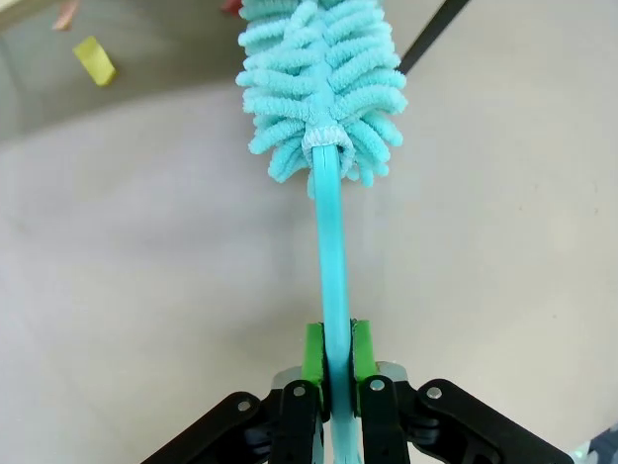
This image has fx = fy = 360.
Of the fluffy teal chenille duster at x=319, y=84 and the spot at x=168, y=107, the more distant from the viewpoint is the spot at x=168, y=107.
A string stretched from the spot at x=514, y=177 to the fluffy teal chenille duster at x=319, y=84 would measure 0.207 metres.
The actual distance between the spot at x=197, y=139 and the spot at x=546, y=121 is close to 0.287 metres.
